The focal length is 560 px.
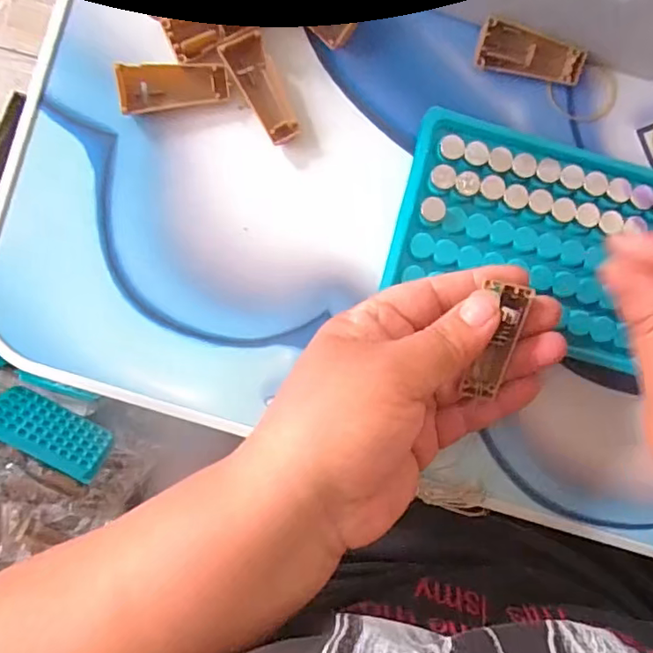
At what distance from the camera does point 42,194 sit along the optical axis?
26.0 cm

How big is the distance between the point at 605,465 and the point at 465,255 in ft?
0.392

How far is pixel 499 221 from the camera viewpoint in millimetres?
260

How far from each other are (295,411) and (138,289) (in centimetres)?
11.2

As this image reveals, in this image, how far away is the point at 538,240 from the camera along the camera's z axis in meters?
0.261

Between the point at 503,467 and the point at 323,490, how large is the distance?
0.389ft

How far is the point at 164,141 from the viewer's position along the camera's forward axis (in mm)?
266

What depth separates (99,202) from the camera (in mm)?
262

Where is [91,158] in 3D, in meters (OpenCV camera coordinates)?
(-0.111, -0.079, 0.262)

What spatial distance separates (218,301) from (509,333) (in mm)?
132

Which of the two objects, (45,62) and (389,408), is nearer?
(389,408)

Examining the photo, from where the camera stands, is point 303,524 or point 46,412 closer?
point 303,524

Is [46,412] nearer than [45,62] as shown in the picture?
No

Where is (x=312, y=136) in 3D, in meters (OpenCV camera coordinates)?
(-0.007, -0.091, 0.266)

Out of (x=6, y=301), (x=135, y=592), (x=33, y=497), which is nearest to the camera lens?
(x=135, y=592)

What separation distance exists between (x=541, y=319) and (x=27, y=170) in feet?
0.791

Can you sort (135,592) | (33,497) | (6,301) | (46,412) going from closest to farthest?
(135,592), (6,301), (33,497), (46,412)

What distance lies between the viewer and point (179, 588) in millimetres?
183

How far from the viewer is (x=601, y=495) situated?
264 mm

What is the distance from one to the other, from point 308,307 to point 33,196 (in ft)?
0.455

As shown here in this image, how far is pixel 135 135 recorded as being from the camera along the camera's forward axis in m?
0.265

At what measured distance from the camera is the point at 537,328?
232 mm

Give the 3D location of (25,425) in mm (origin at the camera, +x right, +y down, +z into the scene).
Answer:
(-318, 105, 588)
